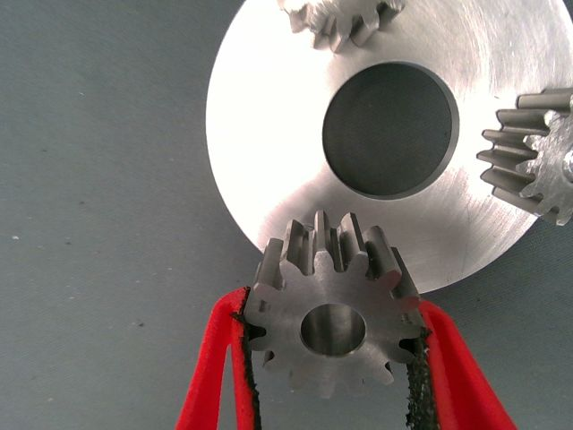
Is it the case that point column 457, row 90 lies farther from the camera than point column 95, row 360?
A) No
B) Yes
A

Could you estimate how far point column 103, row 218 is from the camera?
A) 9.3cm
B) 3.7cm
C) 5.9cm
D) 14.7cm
D

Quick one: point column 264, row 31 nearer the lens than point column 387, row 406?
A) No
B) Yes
B

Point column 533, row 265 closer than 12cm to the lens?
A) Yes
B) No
B

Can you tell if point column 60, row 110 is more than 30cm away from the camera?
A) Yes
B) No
B

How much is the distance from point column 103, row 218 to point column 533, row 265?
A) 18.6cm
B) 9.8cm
A

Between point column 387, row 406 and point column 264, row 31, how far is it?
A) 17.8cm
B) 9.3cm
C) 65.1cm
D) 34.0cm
A

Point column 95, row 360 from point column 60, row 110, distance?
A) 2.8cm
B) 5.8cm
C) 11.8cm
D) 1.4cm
C

